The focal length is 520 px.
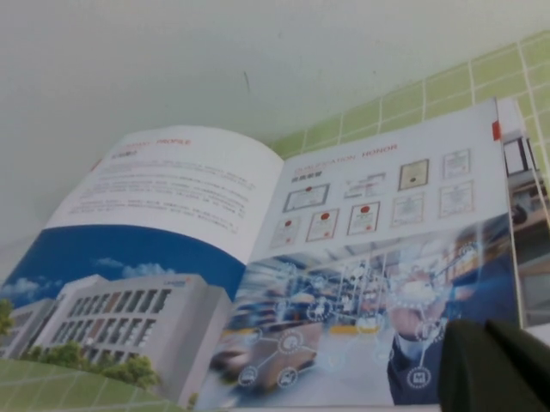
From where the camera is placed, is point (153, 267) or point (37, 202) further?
point (37, 202)

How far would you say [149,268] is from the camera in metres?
0.434

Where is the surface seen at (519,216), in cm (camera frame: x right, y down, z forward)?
(16.6, -0.1, 35.5)

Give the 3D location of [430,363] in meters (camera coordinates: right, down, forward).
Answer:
(0.090, 0.084, 0.304)

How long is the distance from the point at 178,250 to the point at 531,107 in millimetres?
337

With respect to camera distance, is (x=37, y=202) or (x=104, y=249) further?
(x=37, y=202)

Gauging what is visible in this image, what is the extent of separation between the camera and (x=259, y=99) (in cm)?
62.3

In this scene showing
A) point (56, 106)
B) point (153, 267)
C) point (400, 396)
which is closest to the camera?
point (400, 396)

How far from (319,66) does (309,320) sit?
32.7cm

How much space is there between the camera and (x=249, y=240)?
1.563 feet

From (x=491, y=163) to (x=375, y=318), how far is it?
163 millimetres

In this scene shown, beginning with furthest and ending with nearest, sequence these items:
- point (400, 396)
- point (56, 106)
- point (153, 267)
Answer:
point (56, 106)
point (153, 267)
point (400, 396)

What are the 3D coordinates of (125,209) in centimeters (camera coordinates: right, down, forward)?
(-13.7, -0.8, 48.0)

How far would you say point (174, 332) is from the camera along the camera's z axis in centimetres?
40.1

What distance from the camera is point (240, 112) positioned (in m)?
0.636

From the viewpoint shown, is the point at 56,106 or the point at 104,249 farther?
the point at 56,106

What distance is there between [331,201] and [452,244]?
0.134m

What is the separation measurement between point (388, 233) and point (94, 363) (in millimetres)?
241

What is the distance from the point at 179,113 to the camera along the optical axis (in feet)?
2.102

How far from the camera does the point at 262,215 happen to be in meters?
0.502

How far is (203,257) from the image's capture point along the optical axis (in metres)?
0.447

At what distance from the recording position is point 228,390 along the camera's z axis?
361mm

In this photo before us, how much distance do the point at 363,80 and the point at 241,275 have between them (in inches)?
11.37
